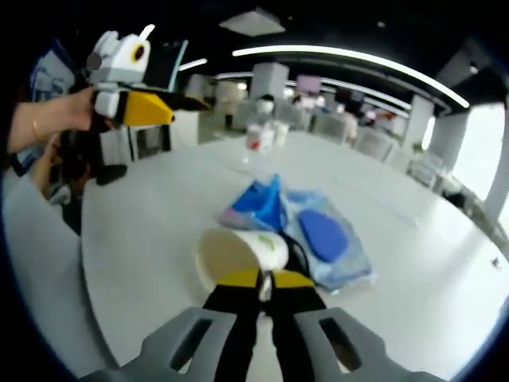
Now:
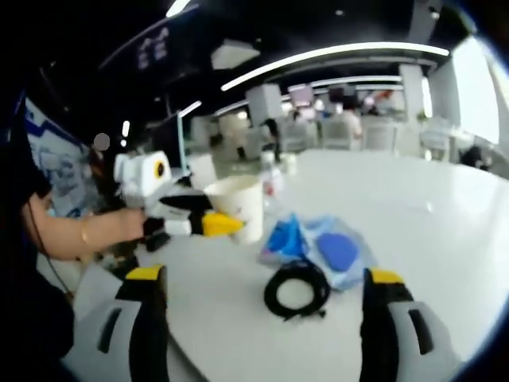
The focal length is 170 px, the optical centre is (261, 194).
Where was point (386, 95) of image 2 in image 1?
[389, 117]
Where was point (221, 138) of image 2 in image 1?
[214, 102]
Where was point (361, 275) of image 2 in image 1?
[351, 273]
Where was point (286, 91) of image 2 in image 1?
[295, 77]
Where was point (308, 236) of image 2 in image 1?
[289, 208]
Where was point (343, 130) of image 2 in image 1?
[339, 129]
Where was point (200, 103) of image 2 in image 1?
[205, 60]
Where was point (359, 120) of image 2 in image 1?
[356, 126]
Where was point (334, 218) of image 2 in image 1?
[322, 197]
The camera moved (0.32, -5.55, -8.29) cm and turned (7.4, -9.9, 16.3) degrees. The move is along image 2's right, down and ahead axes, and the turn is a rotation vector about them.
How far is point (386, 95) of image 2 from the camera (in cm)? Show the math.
In image 1: (389, 117)
Lens distortion: too large to triangulate
Depth ≈ 354.4 cm
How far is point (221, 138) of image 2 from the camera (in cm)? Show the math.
In image 1: (214, 102)
Lens distortion: too large to triangulate
Depth ≈ 562.6 cm
